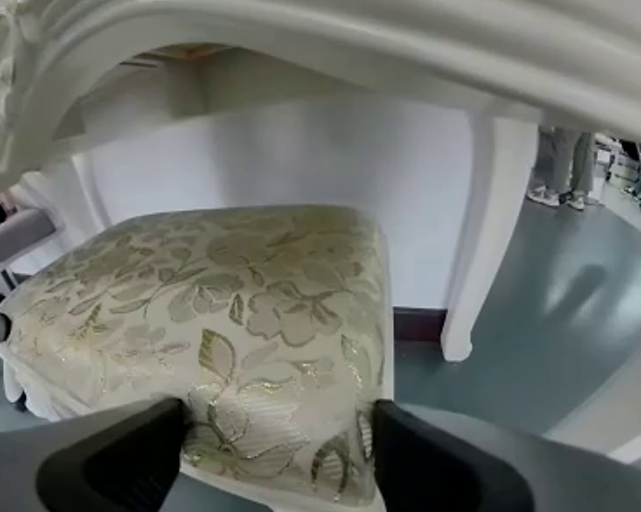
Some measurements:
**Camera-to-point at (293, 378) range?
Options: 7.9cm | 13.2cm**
7.9cm

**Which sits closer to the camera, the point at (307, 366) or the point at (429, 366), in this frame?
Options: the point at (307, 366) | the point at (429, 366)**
the point at (307, 366)

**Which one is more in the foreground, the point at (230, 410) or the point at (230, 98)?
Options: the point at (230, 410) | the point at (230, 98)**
the point at (230, 410)

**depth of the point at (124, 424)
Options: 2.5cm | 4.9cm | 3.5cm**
4.9cm

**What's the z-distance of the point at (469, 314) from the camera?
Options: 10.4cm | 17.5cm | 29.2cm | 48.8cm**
48.8cm

